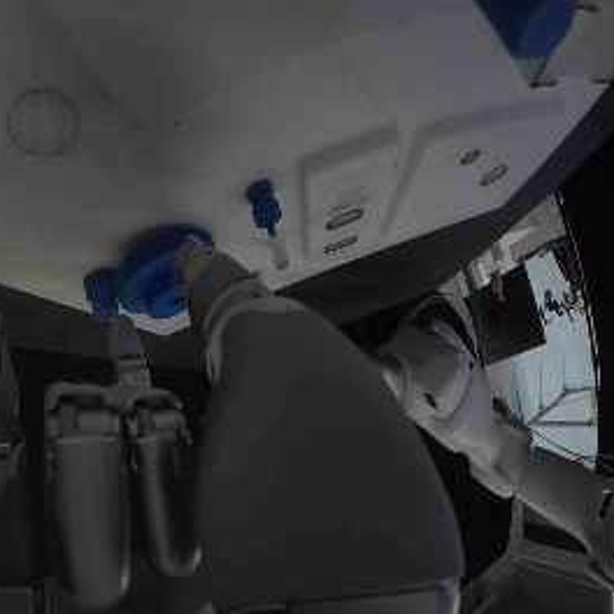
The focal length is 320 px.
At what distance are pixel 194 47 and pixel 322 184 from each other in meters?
0.098

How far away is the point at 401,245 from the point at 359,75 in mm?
236

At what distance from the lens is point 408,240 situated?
32.9 cm

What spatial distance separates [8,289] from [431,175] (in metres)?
0.260

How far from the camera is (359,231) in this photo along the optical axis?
0.757 feet

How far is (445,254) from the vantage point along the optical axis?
17.30 inches

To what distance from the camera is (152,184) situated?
0.117 metres

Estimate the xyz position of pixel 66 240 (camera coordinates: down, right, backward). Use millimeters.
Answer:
(-29, -110, -116)

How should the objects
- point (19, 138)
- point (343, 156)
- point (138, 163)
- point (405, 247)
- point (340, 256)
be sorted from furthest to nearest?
point (405, 247) → point (340, 256) → point (343, 156) → point (138, 163) → point (19, 138)

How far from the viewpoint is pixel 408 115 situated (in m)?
0.144

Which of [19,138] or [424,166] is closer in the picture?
[19,138]

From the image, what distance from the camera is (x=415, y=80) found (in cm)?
12.4

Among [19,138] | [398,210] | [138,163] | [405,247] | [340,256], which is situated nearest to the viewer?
[19,138]

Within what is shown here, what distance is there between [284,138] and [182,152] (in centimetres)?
4.4

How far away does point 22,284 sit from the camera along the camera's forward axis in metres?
0.124

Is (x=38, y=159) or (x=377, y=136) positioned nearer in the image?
(x=38, y=159)

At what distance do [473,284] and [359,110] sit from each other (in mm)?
1793

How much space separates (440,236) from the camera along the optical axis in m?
0.348

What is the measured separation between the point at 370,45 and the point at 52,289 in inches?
7.48

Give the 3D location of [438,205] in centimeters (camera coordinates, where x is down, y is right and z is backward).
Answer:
(-6.5, 10.7, -24.6)

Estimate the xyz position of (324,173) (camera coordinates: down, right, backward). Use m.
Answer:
(-0.051, 0.010, -0.149)

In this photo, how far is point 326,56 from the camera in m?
0.100

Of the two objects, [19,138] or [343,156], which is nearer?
[19,138]
